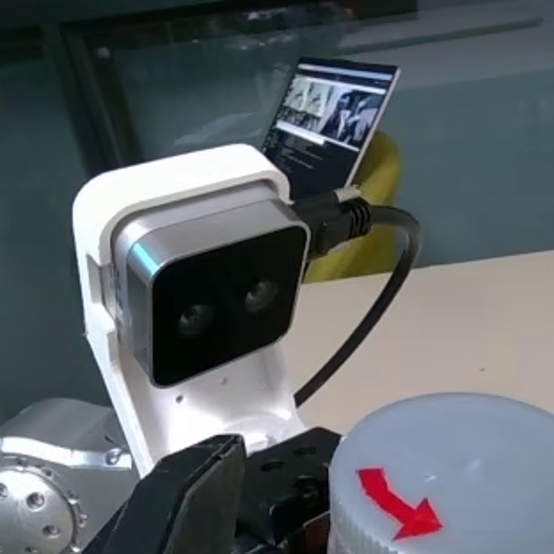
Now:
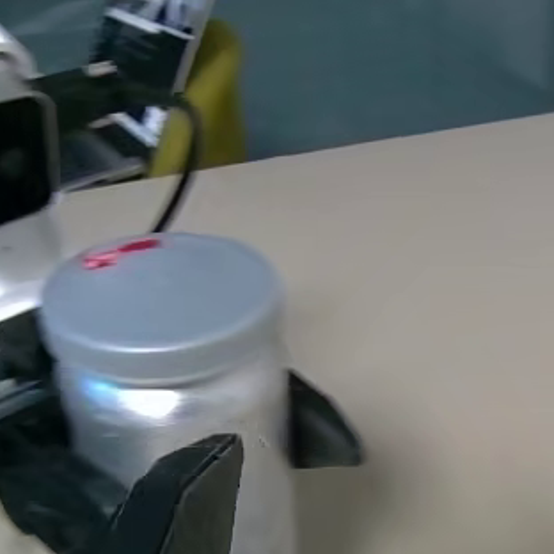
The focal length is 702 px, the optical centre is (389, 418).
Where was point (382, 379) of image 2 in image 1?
out of view
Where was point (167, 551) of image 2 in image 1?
on the gripper
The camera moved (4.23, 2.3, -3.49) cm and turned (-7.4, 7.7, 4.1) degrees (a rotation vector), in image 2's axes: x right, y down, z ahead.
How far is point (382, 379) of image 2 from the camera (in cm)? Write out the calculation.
Match in image 1: out of view, so can't triangulate
Depth ≈ 40.2 cm
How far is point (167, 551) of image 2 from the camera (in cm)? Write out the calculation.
Match in image 1: it moves with the camera, so can't triangulate
Depth ≈ 8.6 cm
